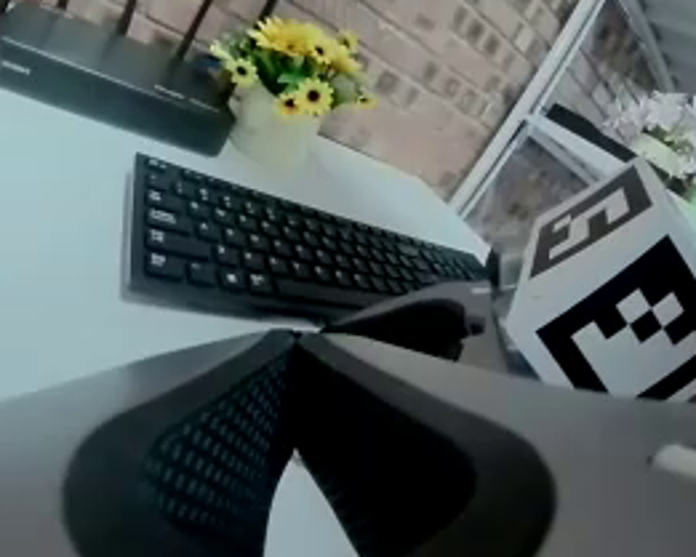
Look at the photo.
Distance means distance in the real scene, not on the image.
Q1. Judging from the image, how far is the spot at pixel (598, 211) from the spot at pixel (238, 214)? Reply in plain English.
A1. The spot at pixel (598, 211) and the spot at pixel (238, 214) are 21.9 cm apart.

Q2. Depth to the spot at pixel (420, 33), please. Reply in plain English.
A2. Looking through the camera, the spot at pixel (420, 33) is about 63.2 cm away.

Q3. Quick one: depth of the spot at pixel (577, 78)? Reply in plain English.
A3. The spot at pixel (577, 78) lies at roughly 90.6 cm from the camera.

Q4. What's the distance to the spot at pixel (238, 214) from the camera position? Reply in plain English.
A4. The distance from the camera to the spot at pixel (238, 214) comes out to 27.7 cm.

